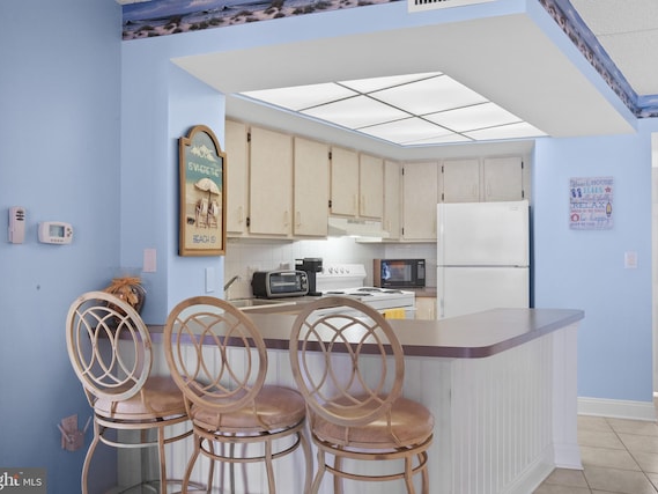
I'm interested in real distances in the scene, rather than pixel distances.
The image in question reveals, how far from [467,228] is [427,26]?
9.47 feet

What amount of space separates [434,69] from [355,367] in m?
1.75

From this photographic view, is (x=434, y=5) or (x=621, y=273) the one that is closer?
(x=434, y=5)

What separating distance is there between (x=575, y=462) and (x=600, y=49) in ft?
7.69

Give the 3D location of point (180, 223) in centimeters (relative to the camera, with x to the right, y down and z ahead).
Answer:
(-73, -11, 312)

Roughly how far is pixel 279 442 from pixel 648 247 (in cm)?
341

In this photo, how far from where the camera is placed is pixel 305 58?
2996 millimetres

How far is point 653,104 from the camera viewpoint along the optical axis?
4.63 metres

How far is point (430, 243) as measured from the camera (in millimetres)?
6055

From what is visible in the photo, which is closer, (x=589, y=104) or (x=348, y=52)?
(x=348, y=52)

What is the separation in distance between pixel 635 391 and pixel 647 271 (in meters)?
0.91

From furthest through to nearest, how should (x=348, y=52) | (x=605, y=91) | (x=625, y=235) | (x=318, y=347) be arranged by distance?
(x=625, y=235)
(x=605, y=91)
(x=348, y=52)
(x=318, y=347)

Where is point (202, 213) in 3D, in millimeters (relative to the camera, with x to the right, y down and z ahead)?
(-654, -174, 3266)

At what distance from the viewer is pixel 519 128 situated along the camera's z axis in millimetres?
4787

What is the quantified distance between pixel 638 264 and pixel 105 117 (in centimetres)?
386

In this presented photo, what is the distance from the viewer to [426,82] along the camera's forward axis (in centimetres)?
353

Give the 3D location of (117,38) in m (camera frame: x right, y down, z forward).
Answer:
(-1.06, -1.04, 3.16)

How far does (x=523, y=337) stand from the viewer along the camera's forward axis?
101 inches

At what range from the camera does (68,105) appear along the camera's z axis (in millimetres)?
2829

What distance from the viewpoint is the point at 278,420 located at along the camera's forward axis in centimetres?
225

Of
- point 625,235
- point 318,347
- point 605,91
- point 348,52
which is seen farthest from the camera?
point 625,235

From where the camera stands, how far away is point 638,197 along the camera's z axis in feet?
15.4

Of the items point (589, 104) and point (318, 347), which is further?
point (589, 104)
